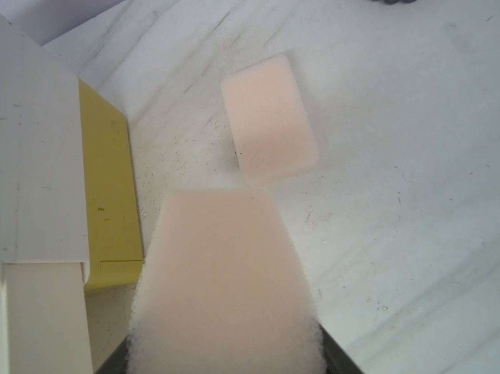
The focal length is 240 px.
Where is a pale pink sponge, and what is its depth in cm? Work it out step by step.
Position in the image: (275, 143)
Edges: (249, 67), (285, 176)
Size in the image = √((285 − 249)² + (176 − 67)²) = 115 px
Actual size ≈ 11.4 cm
Distance = focal length × actual size / size in the image = 240 × 11.4 / 115 = 23.8 cm
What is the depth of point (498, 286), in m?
0.176
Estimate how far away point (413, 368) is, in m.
0.179
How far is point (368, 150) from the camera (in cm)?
22.2
